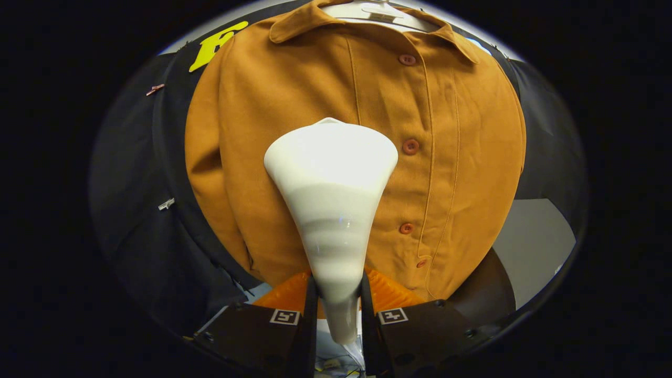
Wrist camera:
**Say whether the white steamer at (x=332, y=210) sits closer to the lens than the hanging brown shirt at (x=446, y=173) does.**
Yes.

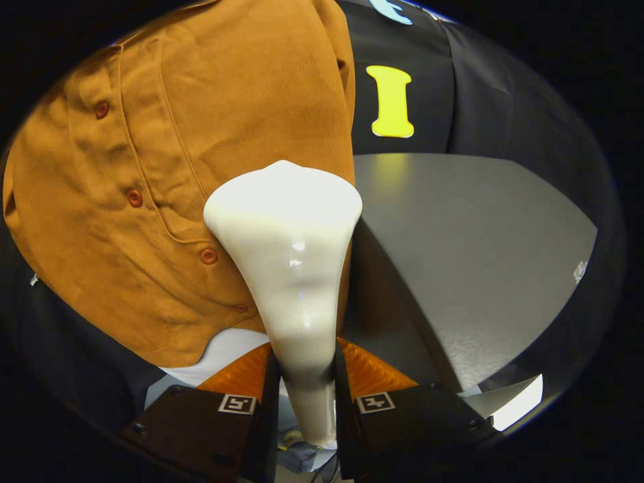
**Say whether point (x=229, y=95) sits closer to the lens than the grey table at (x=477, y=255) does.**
Yes.

